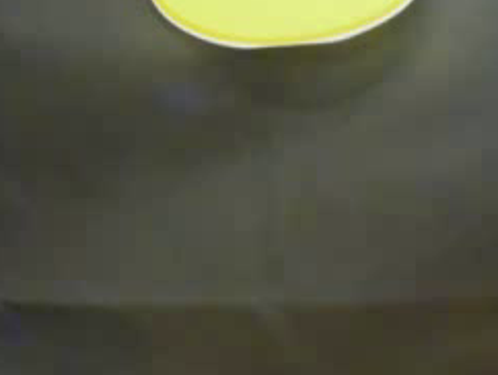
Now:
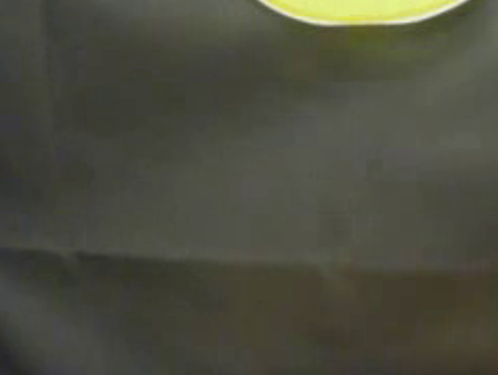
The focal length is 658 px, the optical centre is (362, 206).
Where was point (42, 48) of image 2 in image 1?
out of view
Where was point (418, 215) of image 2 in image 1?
[359, 244]
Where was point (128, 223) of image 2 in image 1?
[56, 266]
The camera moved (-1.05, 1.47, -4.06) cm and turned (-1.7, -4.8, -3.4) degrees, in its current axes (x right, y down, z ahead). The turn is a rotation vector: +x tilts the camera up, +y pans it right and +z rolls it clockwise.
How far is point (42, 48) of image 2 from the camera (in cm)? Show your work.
In image 1: out of view, so can't triangulate
Estimated depth: about 71.8 cm
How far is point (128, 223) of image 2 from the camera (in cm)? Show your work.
In image 1: (56, 266)
Lens distortion: too large to triangulate
Estimated depth: about 76.1 cm
